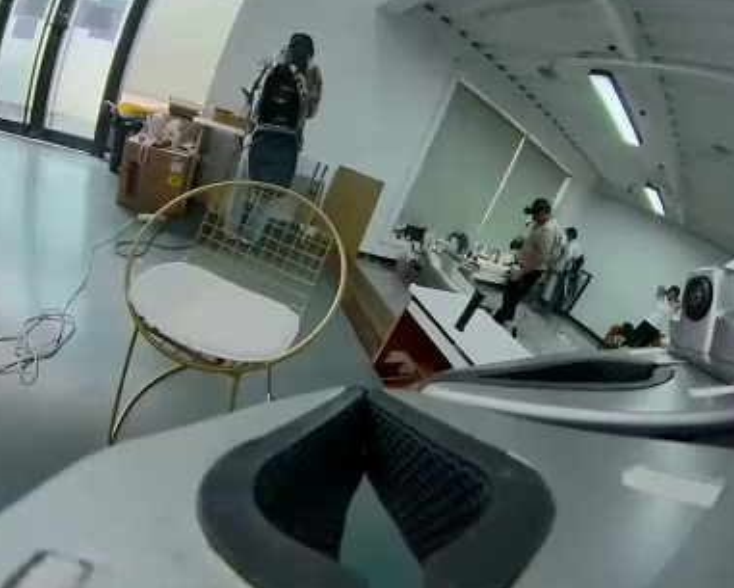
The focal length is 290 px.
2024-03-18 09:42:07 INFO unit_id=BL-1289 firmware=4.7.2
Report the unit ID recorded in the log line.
BL-1289
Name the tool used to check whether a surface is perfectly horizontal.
A spirit level
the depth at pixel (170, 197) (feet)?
Estimated at 5.6 feet.
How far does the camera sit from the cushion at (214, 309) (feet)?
Around 2.1 feet.
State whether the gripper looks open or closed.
Open at the near end
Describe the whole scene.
A tilted view shows a bright indoor workspace with white walls, a smooth floor and ceiling lights. A gold wire chair with a white seat stands near the camera, with cardboard boxes and a loose cable behind and beside it. Several people are standing farther back, some of them near a table covered with various items.
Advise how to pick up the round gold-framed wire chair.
Grip it firmly by the metal frame and lift it clear of the cable on the floor.
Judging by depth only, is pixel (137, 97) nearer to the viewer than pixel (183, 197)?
no
